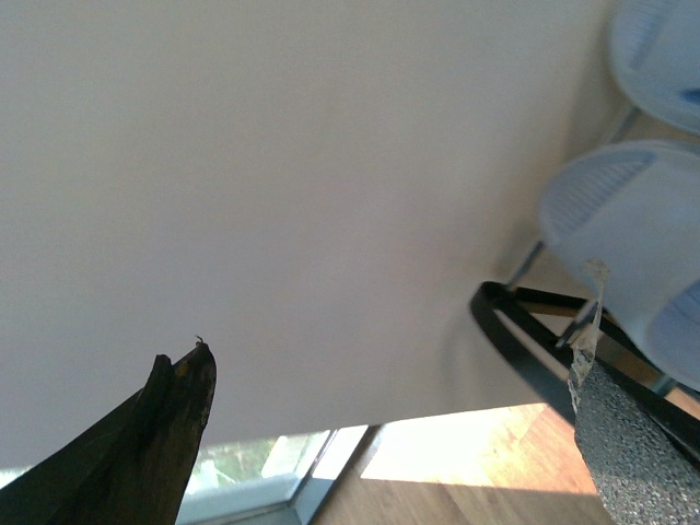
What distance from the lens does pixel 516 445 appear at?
82.6 centimetres

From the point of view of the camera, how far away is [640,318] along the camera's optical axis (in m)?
0.253

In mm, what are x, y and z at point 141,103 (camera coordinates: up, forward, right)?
(77, 203, -97)

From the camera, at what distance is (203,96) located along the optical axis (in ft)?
0.699

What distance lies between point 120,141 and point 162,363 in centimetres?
15.7

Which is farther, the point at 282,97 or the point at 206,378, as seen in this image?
the point at 282,97

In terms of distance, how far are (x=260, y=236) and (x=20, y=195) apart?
0.120m

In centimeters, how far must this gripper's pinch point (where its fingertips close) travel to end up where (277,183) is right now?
17.6

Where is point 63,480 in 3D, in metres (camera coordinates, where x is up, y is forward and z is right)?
(-0.030, 0.060, -0.040)

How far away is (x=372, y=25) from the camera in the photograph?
0.229 m

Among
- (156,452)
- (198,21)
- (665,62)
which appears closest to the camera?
(156,452)

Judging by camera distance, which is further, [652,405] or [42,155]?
[42,155]

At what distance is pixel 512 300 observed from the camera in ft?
1.092

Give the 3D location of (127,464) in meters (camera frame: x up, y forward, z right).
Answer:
(-0.030, 0.067, -0.034)

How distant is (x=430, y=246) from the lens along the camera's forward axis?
336 mm

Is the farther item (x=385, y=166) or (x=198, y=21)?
(x=385, y=166)

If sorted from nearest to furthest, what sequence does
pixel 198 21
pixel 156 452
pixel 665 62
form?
pixel 156 452 → pixel 198 21 → pixel 665 62

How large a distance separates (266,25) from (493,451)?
869mm

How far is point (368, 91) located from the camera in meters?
0.247

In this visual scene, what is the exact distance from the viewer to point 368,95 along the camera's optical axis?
249 mm

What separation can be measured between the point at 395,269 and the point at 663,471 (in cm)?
26.4

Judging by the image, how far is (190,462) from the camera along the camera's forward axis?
8.8cm

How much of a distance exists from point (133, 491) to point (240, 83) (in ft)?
0.645

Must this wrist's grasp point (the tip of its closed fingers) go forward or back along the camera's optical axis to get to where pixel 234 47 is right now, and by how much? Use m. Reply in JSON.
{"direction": "forward", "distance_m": 0.106}

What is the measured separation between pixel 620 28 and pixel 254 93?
0.235 m

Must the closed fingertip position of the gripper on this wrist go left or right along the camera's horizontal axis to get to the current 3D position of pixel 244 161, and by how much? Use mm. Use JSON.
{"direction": "left", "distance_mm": 67}

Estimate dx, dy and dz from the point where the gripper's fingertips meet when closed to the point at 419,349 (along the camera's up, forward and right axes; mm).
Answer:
(-54, 308, 56)
